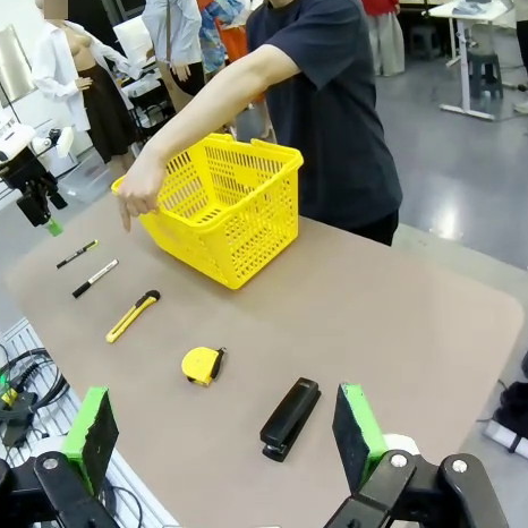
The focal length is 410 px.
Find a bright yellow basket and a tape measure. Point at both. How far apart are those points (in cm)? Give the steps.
Bright yellow basket: at (227, 216), depth: about 63.9 cm
Tape measure: at (202, 363), depth: about 64.8 cm
Offset across the image: about 23.6 cm
Depth offset = 64.8 - 63.9 = 0.9 cm
Straight-line distance = sqrt(offset across the image^2 + depth offset^2) = sqrt(23.6^2 + 0.9^2) = 23.6 cm
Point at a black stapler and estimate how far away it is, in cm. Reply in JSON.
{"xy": [280, 432], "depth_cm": 49.5}
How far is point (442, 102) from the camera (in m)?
3.117
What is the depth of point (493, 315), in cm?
55.5
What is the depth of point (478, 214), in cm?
202.0
